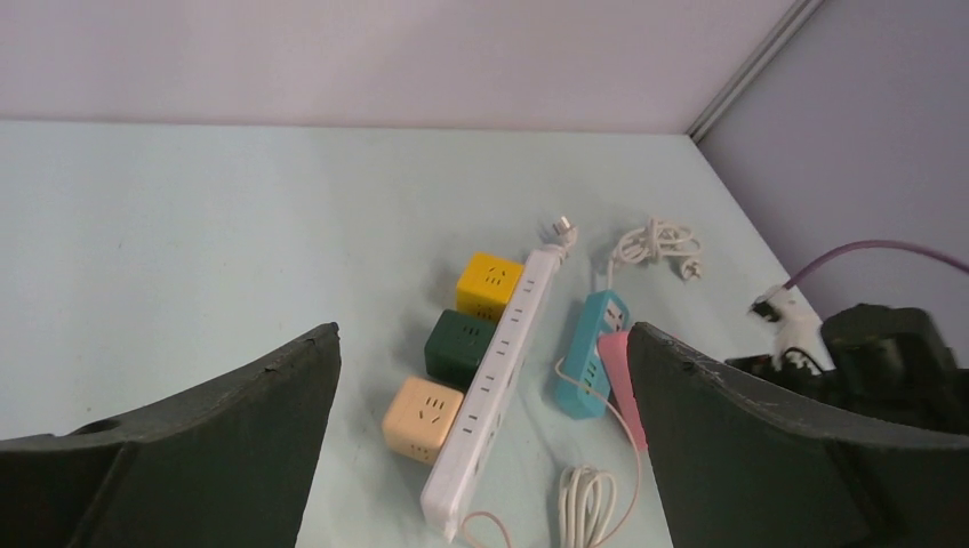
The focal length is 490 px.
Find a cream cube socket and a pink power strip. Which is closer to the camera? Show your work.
Cream cube socket: at (418, 419), depth ≈ 42.5 cm
Pink power strip: at (610, 345), depth ≈ 54.5 cm
Comparison: 42.5 < 54.5
Closer: cream cube socket
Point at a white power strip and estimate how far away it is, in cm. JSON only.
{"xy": [449, 488], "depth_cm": 38.5}
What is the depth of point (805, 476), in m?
0.066
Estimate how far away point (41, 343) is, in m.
0.416
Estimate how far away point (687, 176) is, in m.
0.902
